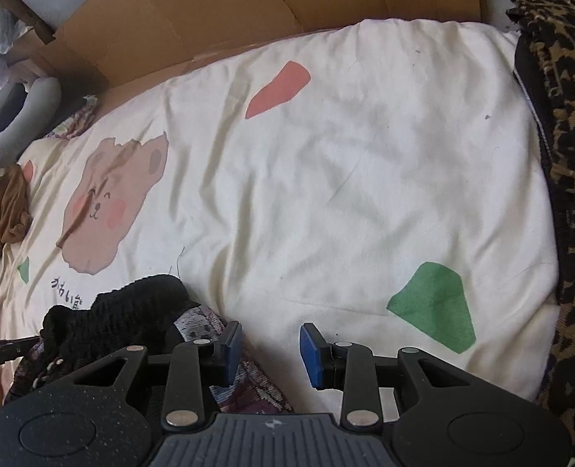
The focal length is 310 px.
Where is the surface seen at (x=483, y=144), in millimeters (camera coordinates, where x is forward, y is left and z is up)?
(174, -135, 64)

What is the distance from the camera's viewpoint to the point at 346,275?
0.183 metres

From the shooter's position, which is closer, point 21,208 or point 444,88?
point 444,88

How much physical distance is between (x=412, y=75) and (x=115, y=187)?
13.46 inches

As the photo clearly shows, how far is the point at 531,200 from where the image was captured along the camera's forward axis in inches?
5.67

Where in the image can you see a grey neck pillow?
[10,120]

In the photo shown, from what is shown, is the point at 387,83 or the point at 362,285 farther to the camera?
the point at 387,83

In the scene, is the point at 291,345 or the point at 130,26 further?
the point at 130,26

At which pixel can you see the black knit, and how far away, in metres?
(124, 314), 0.151 metres

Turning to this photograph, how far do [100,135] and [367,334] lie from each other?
48.6 cm

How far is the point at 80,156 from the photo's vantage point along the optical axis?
42.5 centimetres

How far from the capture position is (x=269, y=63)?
31.2 centimetres

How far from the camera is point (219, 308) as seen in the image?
208 mm

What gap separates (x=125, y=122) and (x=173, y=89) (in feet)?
0.306

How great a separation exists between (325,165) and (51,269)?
1.291ft

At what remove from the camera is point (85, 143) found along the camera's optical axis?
437 millimetres

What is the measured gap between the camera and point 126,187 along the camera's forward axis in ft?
1.057

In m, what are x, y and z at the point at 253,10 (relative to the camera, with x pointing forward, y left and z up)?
(0.331, 0.041, 0.302)

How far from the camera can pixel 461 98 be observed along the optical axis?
194 millimetres
